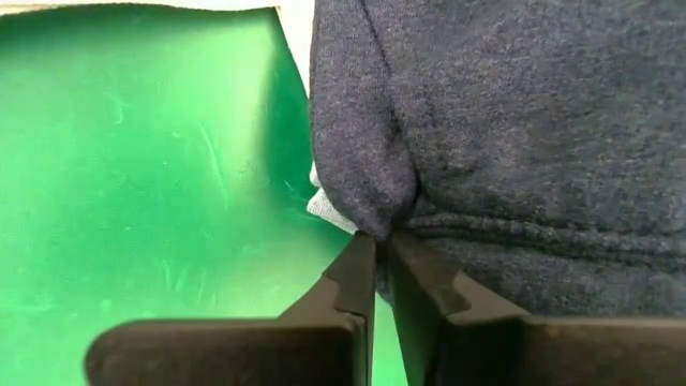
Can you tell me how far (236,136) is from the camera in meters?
0.127

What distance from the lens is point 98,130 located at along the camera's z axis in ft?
0.356

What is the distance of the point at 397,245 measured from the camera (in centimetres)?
9.2

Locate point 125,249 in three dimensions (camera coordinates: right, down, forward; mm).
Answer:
(-72, 19, 115)

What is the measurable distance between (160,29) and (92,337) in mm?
104

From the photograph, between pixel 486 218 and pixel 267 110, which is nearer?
pixel 486 218

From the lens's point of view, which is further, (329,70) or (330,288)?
(329,70)

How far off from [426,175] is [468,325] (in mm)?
60

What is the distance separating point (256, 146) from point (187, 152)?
2.4 centimetres

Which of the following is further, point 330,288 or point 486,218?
point 486,218

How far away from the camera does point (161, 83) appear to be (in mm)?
115

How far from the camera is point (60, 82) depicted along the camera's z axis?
0.103m

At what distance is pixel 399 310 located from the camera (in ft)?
0.293

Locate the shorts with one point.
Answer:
(515,128)

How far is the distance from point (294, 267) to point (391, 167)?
0.061 meters

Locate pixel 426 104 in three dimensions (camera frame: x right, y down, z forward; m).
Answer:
(0.026, -0.027, 0.104)

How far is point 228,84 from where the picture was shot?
123 mm

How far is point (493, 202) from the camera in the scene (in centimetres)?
9.4
